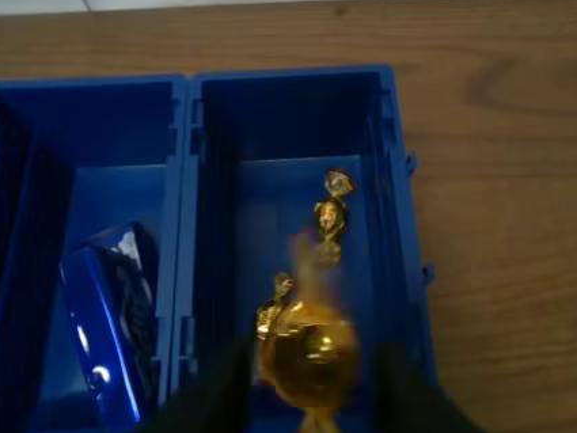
**Estimate the distance between the fingertips and the gold-wrapped candy at (308, 345). (Unit: centimetres)**
About 1.1 cm

